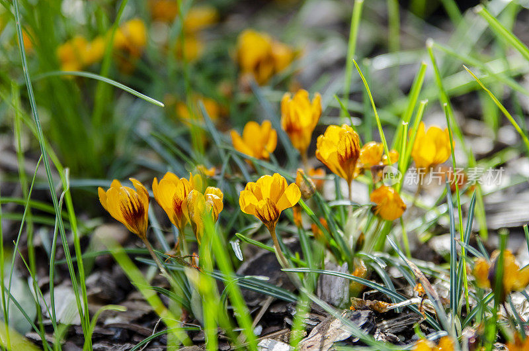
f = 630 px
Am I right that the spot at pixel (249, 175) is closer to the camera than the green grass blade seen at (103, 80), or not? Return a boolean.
False
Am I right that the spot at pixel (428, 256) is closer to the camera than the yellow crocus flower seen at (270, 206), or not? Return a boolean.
False
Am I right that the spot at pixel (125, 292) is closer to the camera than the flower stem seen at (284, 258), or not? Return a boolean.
False
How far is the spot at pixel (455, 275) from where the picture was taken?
Roughly 32.6 cm from the viewpoint.
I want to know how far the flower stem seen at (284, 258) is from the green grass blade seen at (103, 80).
approx 13.7 cm
